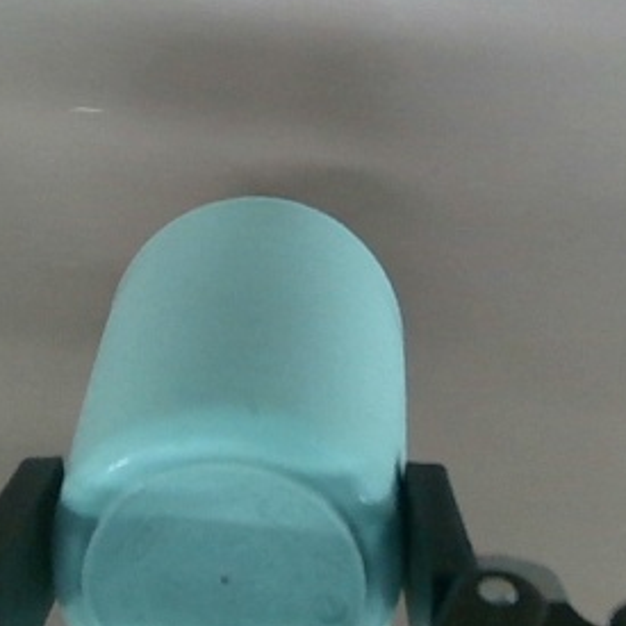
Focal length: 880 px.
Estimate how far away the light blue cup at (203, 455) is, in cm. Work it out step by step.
Physical size ≈ 5.4 cm
Opposite edges: (72, 451), (402, 463)
Apparent size = √((402 - 72)² + (463 - 451)²) = 330 px
Distance from the camera = focal length × physical size / apparent size = 880 × 5.4 / 330 = 14.4 cm
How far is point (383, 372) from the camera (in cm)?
16.6
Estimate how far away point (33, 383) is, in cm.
32.9
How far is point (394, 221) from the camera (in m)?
0.314
